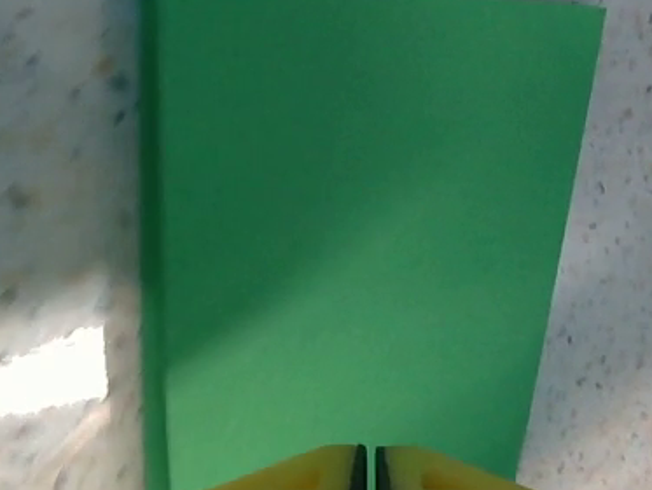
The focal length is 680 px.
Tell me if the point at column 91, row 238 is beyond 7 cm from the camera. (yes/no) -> Yes
